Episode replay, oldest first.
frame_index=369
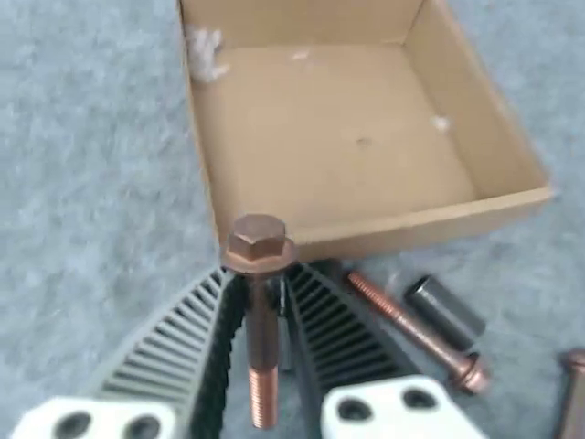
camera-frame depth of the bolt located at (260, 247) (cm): 10.5
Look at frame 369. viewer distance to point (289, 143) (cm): 22.7
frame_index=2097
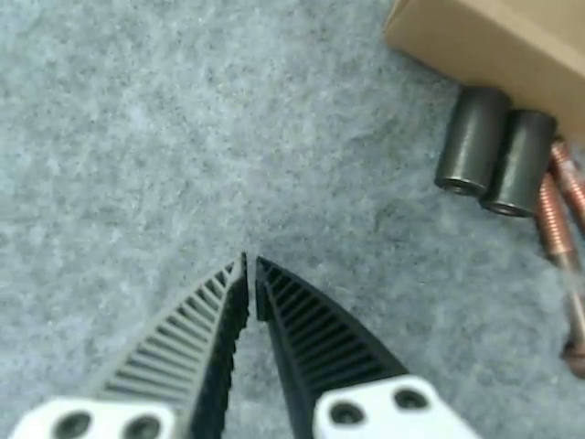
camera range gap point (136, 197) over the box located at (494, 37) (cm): 2.5
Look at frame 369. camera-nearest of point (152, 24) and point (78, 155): point (78, 155)
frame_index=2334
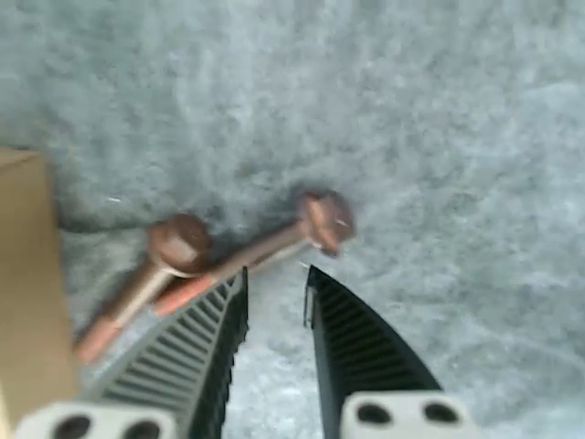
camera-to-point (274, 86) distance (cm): 11.4
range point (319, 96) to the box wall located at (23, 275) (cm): 10.1
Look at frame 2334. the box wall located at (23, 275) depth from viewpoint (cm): 12.2
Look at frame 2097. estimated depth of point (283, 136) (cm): 14.8
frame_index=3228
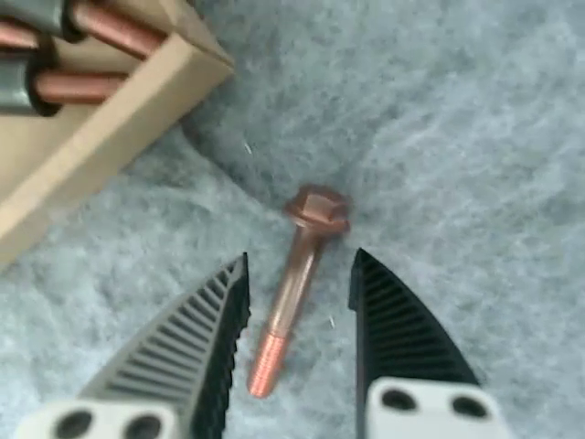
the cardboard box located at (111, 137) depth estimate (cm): 9.8
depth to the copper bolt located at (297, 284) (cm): 13.1
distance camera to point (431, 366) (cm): 8.4
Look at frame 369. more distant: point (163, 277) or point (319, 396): point (163, 277)
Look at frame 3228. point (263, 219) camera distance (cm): 13.5
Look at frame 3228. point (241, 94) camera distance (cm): 12.7
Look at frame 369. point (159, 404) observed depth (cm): 7.2
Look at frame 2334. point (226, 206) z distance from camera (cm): 13.2
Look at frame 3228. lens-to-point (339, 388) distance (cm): 14.5
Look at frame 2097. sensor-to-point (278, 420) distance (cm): 14.3
